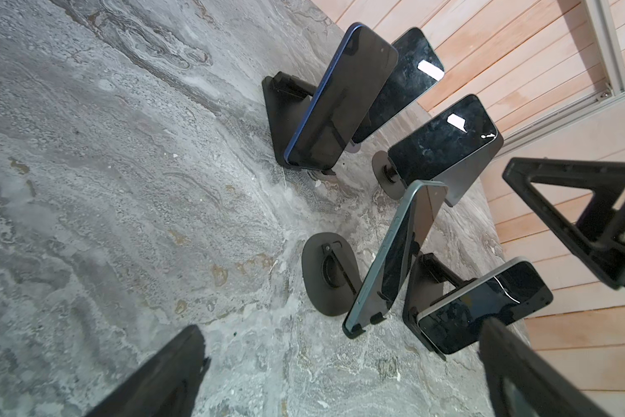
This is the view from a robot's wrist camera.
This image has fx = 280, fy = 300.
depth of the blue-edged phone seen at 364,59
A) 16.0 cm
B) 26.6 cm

B

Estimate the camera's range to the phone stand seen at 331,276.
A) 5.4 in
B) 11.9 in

B

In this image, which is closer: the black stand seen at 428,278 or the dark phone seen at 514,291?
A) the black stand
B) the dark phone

B

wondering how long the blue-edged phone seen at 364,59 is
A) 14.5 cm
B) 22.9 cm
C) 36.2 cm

A

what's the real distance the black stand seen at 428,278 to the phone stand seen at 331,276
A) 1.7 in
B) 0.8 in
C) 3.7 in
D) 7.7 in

D

